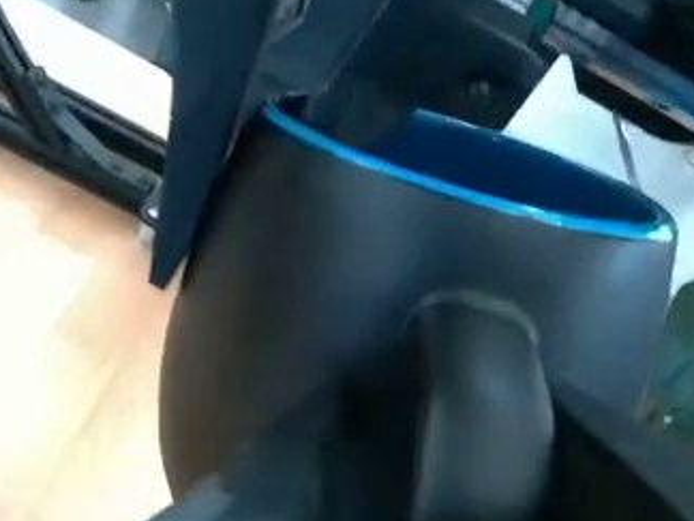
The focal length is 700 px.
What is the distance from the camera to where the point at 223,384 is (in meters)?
0.118

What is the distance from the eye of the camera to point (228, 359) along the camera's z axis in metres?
0.117

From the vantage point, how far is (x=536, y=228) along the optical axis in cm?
10.1

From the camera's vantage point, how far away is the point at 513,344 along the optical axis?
9.5cm

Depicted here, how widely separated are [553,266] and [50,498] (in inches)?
13.00

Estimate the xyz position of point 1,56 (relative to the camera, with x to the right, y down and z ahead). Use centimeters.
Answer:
(-22.3, -13.0, 45.2)

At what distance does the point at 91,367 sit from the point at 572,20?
1.196 ft

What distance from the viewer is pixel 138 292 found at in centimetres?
46.6

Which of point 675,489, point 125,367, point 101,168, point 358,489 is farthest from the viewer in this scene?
point 101,168

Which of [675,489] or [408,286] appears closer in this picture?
[675,489]

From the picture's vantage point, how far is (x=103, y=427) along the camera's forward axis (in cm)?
38.7

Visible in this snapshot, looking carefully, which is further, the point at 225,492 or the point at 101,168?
the point at 101,168

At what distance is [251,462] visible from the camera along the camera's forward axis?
0.251 ft

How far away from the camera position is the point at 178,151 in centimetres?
12.8

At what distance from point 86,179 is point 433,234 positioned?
1.480ft

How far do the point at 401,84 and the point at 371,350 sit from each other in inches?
2.07

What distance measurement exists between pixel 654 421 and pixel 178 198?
0.371 metres

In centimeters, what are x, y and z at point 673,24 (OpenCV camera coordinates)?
(5.9, -4.2, 12.6)

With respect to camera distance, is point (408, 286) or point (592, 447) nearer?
point (592, 447)

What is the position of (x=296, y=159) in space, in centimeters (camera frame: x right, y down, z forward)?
(-0.8, -1.6, 11.0)

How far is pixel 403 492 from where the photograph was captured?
0.276 feet

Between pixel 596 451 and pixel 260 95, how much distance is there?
0.269 feet

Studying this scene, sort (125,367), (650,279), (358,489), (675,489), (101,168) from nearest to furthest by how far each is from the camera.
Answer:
1. (675,489)
2. (358,489)
3. (650,279)
4. (125,367)
5. (101,168)
